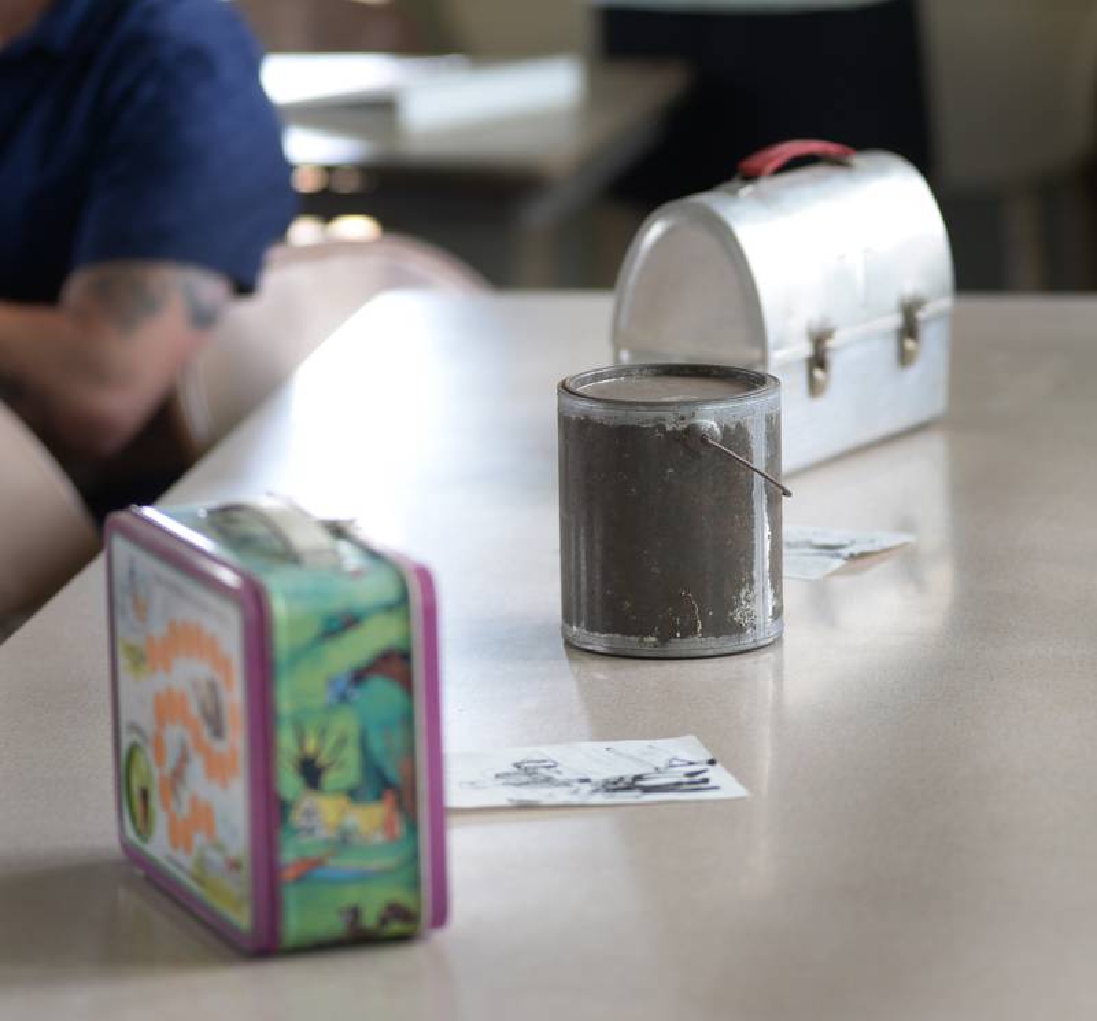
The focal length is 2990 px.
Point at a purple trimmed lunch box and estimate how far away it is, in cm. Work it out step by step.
Location: (279, 725)
Endpoints: (213, 507), (340, 939)
Size in pixels = √((340 − 213)² + (939 − 507)²) = 450 px
True size ≈ 20.5 cm
Depth = focal length × true size ÷ size in pixels = 2990 × 20.5 ÷ 450 = 136.2 cm
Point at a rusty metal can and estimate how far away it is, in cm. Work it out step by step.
Location: (669, 509)
Endpoints: (669, 367), (672, 655)
Size in pixels = √((672 − 669)² + (655 − 367)²) = 288 px
True size ≈ 16.0 cm
Depth = focal length × true size ÷ size in pixels = 2990 × 16.0 ÷ 288 = 166.1 cm
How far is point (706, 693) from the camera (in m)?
1.63
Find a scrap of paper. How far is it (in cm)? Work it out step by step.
Location: (588, 776)
Endpoints: (446, 778), (728, 773)
Size in pixels = √((728 − 446)² + (778 − 773)²) = 282 px
True size ≈ 14.5 cm
Depth = focal length × true size ÷ size in pixels = 2990 × 14.5 ÷ 282 = 153.7 cm
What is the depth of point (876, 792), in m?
1.51
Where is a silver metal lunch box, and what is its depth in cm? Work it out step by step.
Location: (802, 291)
Endpoints: (632, 242), (948, 332)
Size in pixels = √((948 − 632)² + (332 − 242)²) = 329 px
True size ≈ 22.4 cm
Depth = focal length × true size ÷ size in pixels = 2990 × 22.4 ÷ 329 = 203.6 cm
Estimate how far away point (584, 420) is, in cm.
166.0
